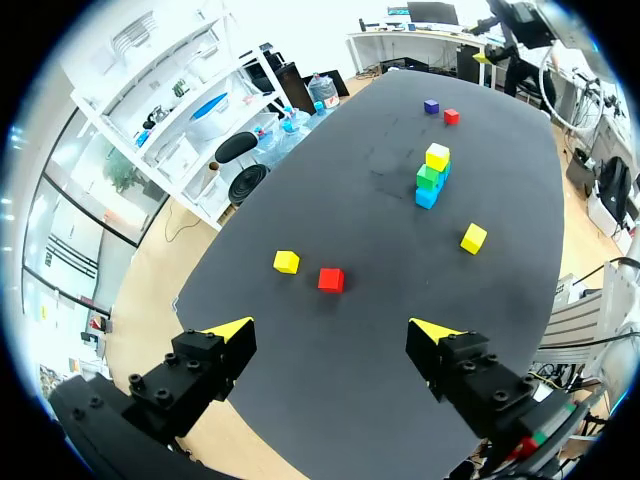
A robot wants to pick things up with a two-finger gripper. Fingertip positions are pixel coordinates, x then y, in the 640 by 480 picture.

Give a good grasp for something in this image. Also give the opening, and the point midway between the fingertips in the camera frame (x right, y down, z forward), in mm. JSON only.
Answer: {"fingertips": [[278, 273], [302, 257]], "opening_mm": 52, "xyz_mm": [-69, 37, 363]}

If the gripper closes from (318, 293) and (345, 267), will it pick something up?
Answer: Yes

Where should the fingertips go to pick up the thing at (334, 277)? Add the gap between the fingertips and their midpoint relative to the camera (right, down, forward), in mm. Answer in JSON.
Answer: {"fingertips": [[331, 304], [333, 262]], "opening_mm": 69, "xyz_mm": [4, 60, 326]}

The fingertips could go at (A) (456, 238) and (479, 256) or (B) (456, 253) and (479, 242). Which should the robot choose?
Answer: A

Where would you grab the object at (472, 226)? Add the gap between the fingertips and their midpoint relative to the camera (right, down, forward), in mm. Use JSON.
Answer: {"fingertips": [[458, 233], [484, 250]], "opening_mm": 52, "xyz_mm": [224, -4, 279]}

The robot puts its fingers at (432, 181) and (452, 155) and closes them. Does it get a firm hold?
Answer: Yes

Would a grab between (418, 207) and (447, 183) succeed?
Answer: No

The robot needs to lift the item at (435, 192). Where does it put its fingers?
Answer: [[421, 159], [450, 171]]

